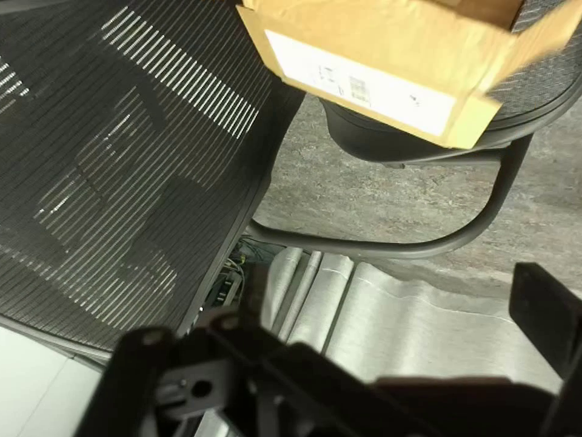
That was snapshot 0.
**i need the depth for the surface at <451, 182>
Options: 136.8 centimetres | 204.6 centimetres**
136.8 centimetres

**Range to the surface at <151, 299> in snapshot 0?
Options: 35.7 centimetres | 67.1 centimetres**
67.1 centimetres

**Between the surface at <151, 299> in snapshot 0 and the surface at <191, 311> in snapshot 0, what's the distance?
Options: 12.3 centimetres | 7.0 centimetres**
7.0 centimetres

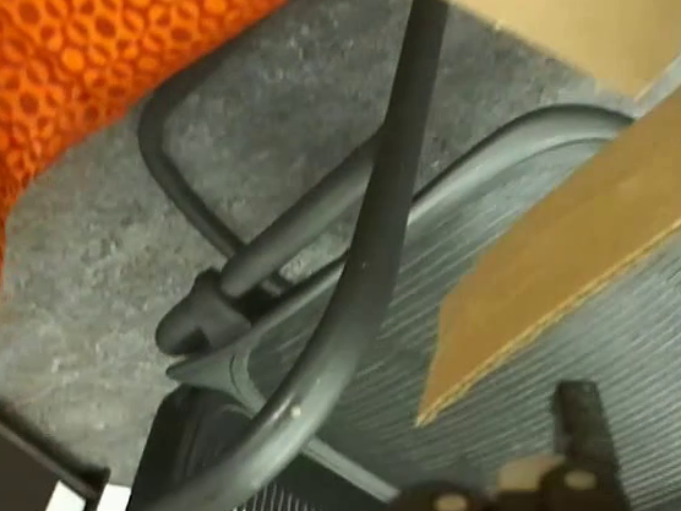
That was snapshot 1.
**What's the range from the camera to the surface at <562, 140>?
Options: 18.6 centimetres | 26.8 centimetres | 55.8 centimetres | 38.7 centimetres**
55.8 centimetres

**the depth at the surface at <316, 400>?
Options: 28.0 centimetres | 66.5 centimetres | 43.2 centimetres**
43.2 centimetres

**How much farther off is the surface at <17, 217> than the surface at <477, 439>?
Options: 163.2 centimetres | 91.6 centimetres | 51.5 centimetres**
51.5 centimetres

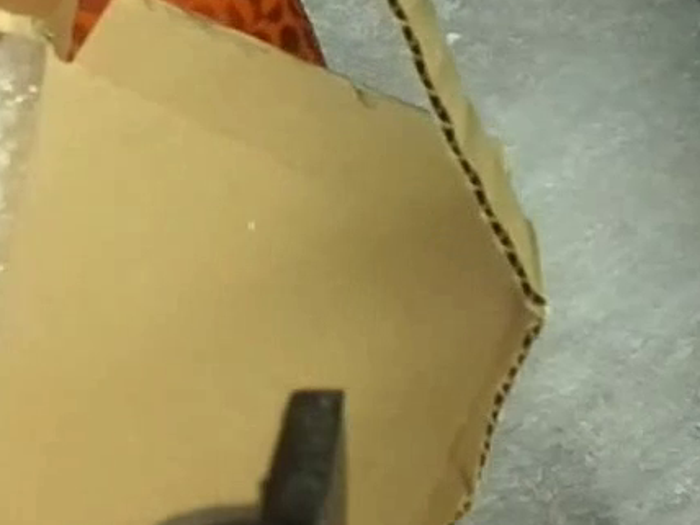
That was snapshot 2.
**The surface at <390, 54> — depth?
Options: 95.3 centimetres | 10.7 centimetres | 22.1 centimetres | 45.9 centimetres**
95.3 centimetres

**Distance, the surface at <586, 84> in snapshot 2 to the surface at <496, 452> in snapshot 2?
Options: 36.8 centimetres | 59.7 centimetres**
36.8 centimetres

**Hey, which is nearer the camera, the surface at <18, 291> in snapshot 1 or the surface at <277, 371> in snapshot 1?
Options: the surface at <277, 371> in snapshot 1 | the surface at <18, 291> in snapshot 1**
the surface at <277, 371> in snapshot 1

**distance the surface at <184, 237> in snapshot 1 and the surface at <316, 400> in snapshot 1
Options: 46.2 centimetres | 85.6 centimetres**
85.6 centimetres

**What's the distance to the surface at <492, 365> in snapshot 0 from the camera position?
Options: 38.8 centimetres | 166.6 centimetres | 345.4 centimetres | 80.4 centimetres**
166.6 centimetres

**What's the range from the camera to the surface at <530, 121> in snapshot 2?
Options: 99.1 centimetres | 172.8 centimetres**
99.1 centimetres

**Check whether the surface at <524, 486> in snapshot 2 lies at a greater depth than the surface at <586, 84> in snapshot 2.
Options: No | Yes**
Yes

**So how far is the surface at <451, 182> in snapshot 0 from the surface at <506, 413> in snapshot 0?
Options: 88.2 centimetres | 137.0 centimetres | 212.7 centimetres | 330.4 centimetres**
137.0 centimetres

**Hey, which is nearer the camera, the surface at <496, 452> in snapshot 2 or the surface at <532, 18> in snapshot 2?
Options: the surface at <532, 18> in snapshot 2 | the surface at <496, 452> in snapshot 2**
the surface at <532, 18> in snapshot 2

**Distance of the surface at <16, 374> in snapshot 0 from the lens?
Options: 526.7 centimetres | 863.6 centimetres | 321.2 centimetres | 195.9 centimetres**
195.9 centimetres

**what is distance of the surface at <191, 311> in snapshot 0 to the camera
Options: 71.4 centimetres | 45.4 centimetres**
71.4 centimetres

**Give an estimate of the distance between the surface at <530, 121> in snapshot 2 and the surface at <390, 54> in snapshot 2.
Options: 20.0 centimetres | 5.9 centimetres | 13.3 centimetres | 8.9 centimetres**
13.3 centimetres

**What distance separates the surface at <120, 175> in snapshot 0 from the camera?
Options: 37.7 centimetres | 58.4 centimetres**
58.4 centimetres

